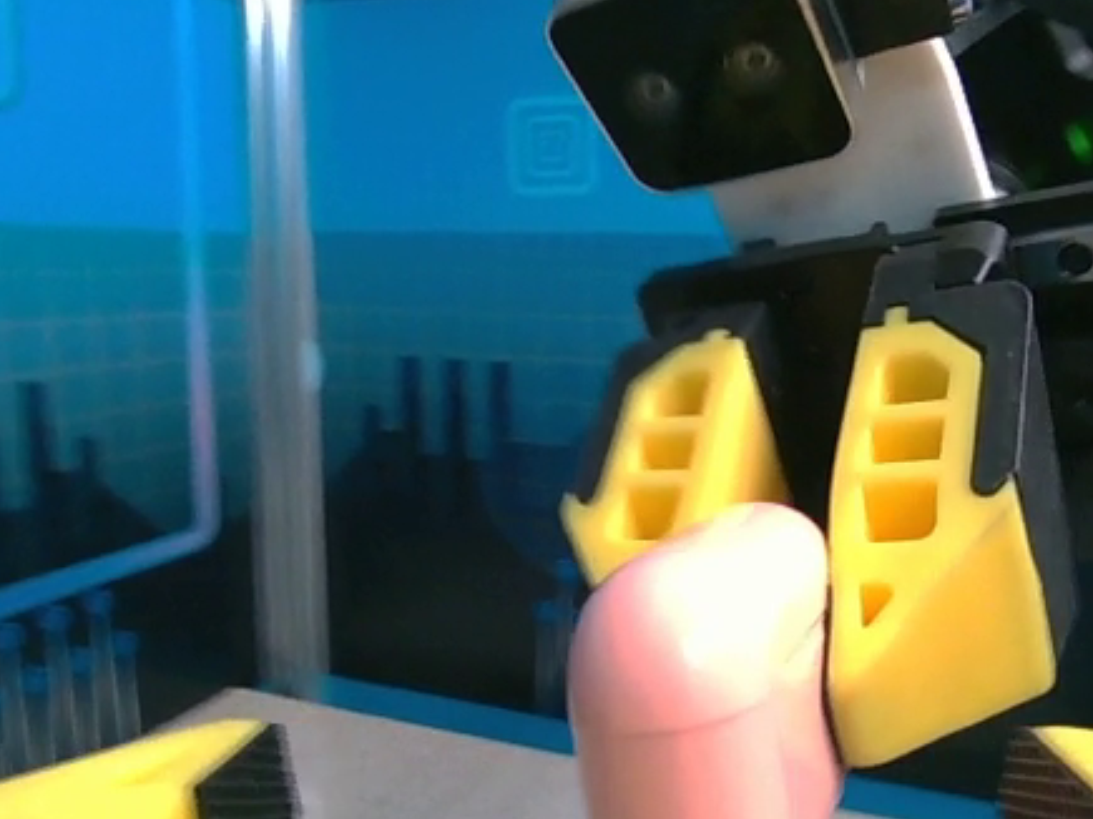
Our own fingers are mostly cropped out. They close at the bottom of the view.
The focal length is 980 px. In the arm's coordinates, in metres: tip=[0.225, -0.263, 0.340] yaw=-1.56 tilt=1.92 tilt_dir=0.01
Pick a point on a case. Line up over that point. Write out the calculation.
Case: at (694, 752)
Where the gripper would land: below the picture
Gap right in the picture ≈ 0.005 m
Gap up in the picture ≈ 0.008 m
Picture right, in the arm's axes = (cos(yaw), sin(yaw)) = (cos(-1.56), sin(-1.56)) = (0.011, -1.000)
Picture up, in the arm's axes = (-sin(yaw), cos(yaw)) = (1.000, 0.011)
Move = gap right * picture right + gap up * picture up = 0.005 * (0.011, -1.000) + 0.008 * (1.000, 0.011) = (0.008, -0.005) m
New position = tip + move = (0.225, -0.263) + (0.008, -0.005) = (0.233, -0.268) m
Length of the move = sqrt(0.008^2 + (-0.005)^2) = 0.009 m
Lined up already (within 0.02 m)? 0.009 < 0.02, so yes
